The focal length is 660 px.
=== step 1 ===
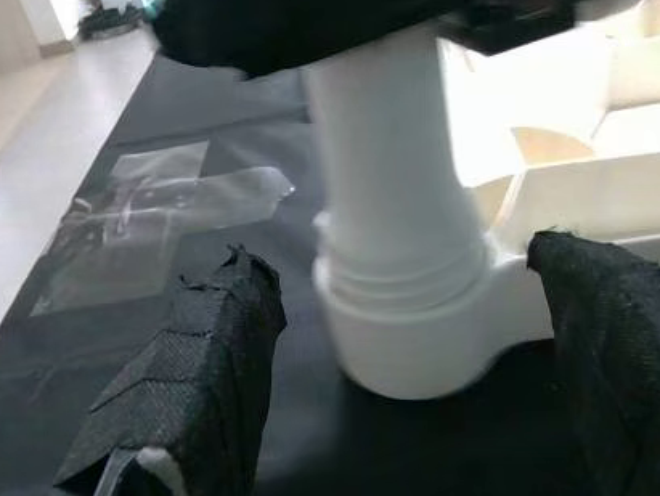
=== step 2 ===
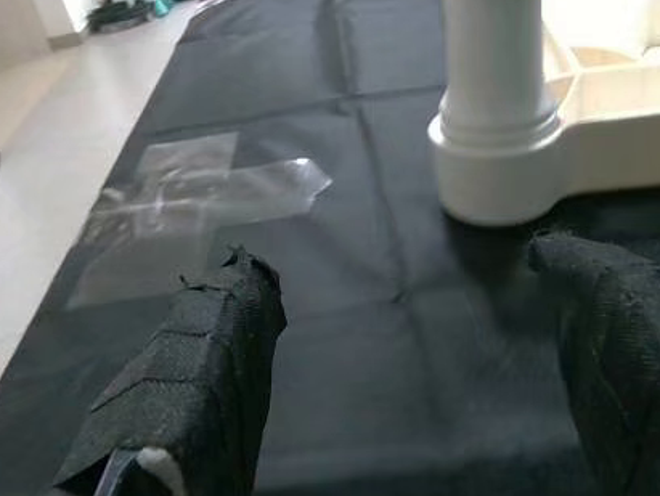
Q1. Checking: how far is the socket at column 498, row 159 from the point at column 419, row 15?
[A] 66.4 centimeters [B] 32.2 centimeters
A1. [B] 32.2 centimeters

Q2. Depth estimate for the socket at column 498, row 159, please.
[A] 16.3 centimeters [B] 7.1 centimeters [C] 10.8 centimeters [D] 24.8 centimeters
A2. [D] 24.8 centimeters

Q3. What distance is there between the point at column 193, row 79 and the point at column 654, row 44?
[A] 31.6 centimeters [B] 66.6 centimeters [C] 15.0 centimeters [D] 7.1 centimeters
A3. [A] 31.6 centimeters

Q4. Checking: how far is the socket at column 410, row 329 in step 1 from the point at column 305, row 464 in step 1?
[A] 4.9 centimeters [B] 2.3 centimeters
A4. [A] 4.9 centimeters

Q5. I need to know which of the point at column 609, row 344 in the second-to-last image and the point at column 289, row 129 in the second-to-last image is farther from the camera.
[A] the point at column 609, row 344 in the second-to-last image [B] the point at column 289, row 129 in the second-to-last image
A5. [B] the point at column 289, row 129 in the second-to-last image

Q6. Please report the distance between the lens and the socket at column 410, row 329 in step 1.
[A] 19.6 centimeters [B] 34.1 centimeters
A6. [A] 19.6 centimeters

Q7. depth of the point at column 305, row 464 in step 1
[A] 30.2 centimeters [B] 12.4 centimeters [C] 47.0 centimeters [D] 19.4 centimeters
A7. [D] 19.4 centimeters

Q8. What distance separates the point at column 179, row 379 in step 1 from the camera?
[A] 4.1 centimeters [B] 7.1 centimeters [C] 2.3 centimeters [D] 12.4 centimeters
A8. [B] 7.1 centimeters

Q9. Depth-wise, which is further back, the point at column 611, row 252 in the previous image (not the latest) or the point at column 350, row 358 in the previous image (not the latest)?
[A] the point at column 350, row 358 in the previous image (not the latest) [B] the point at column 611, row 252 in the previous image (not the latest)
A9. [A] the point at column 350, row 358 in the previous image (not the latest)

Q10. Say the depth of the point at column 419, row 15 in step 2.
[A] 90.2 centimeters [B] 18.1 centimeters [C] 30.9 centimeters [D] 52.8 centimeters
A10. [D] 52.8 centimeters

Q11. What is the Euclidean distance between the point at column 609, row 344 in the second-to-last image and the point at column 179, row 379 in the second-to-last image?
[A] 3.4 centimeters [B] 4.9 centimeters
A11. [B] 4.9 centimeters

